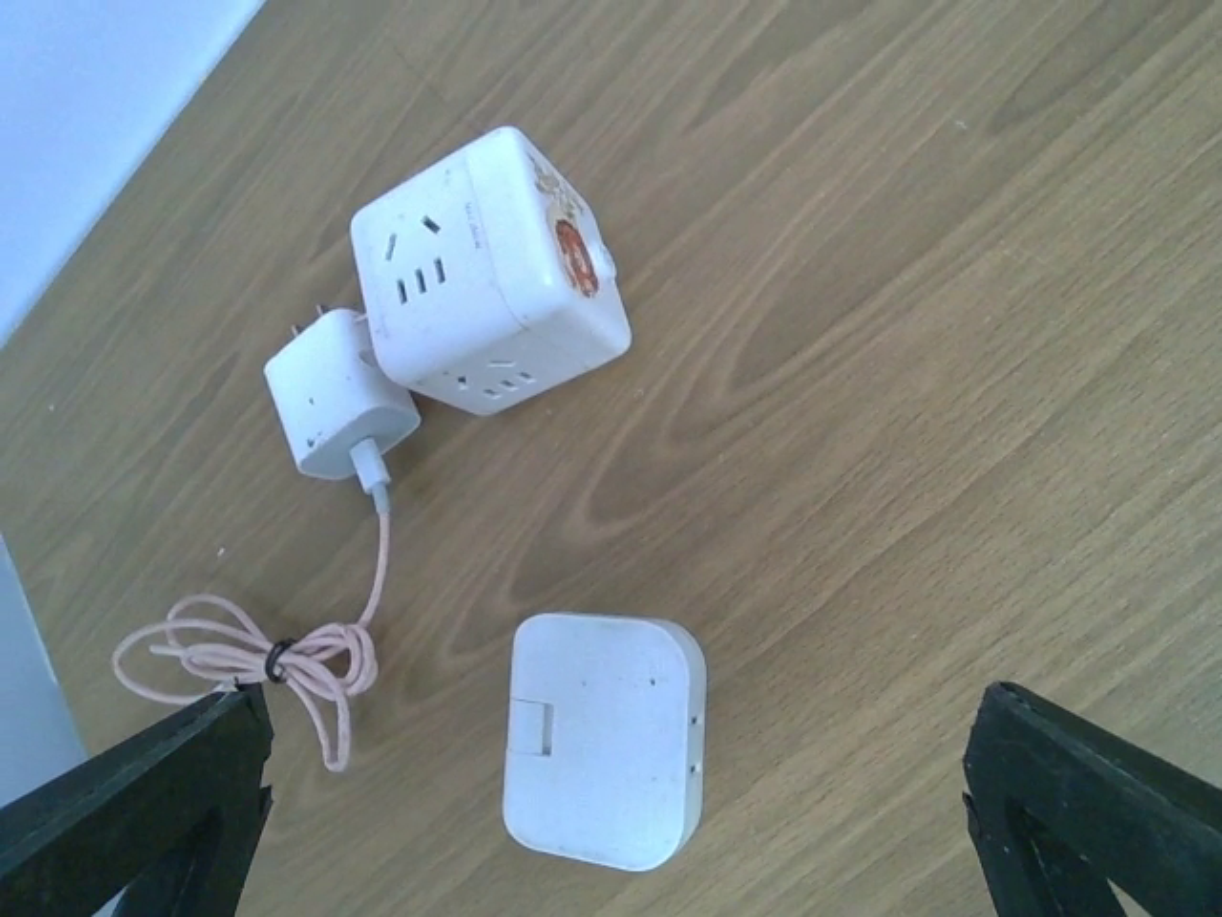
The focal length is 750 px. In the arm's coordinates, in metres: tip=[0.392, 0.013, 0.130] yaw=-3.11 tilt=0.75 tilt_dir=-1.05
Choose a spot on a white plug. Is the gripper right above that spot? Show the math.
White plug: at (485, 268)
Spot straight below the gripper: (789, 673)
Gap right in the picture ≈ -0.060 m
Gap up in the picture ≈ 0.103 m
Picture right, in the arm's axes = (cos(yaw), sin(yaw)) = (cos(-3.11), sin(-3.11)) = (-1.000, -0.032)
Picture up, in the arm's axes = (-sin(yaw), cos(yaw)) = (0.032, -1.000)
Move = gap right * picture right + gap up * picture up = -0.060 * (-1.000, -0.032) + 0.103 * (0.032, -1.000) = (0.063, -0.101) m
New position = tip + move = (0.392, 0.013) + (0.063, -0.101) = (0.455, -0.088) m
Length of the move = sqrt(0.063^2 + (-0.101)^2) = 0.119 m
Lined up (within 0.02 m)? 0.119 >= 0.02, so no
